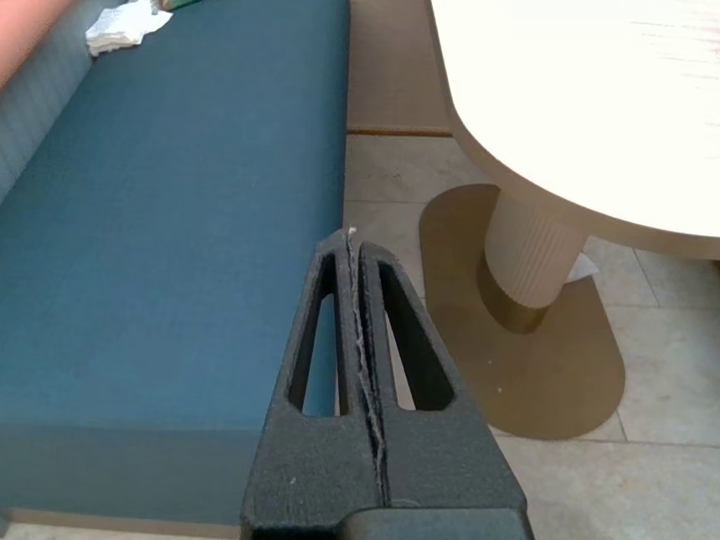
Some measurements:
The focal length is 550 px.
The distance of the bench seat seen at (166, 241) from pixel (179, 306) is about 12 centimetres.
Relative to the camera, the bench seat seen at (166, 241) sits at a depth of 71 centimetres.
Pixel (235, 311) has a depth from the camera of 64 centimetres.
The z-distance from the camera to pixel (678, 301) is 135 centimetres.
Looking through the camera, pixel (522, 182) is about 37 centimetres away.
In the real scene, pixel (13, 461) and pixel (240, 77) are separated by 74 centimetres, point to point.
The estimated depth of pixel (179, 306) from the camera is 64 centimetres.
